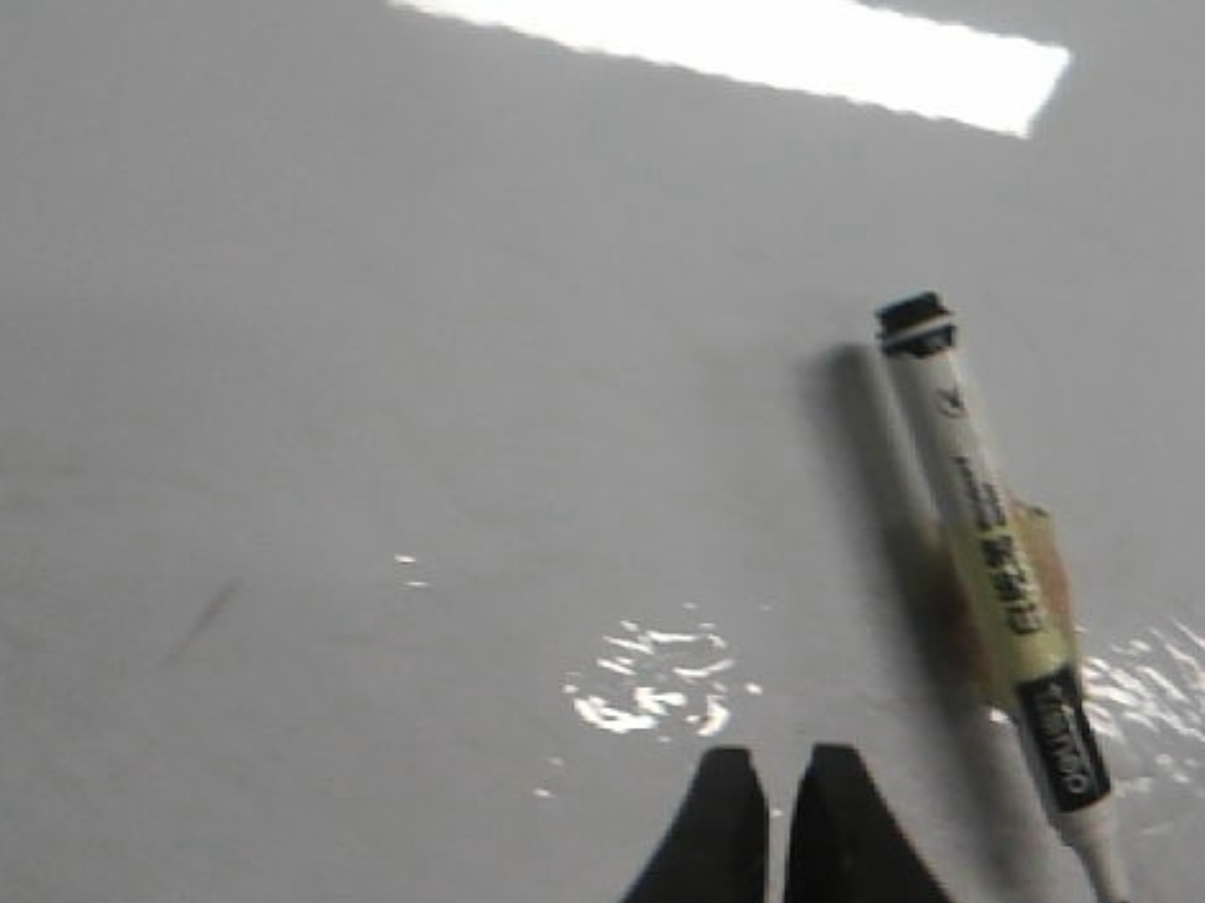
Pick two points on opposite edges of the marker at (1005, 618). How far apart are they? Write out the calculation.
Actual size ~ 1.5 cm
Edge pixels: (976, 628), (1047, 605)
Apparent size = sqrt((1047 - 976)**2 + (628 - 605)**2) = 75 px
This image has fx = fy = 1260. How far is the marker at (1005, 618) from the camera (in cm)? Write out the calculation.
Distance from the camera = focal length * actual size / apparent size = 1260 * 1.5 / 75 = 25.2 cm
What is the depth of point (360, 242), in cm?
22.8
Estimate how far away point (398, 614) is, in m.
0.226
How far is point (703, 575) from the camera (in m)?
0.250
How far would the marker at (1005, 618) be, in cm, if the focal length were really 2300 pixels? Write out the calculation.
Distance from the camera = focal length * actual size / apparent size = 2300 * 1.5 / 75 = 46.0 cm
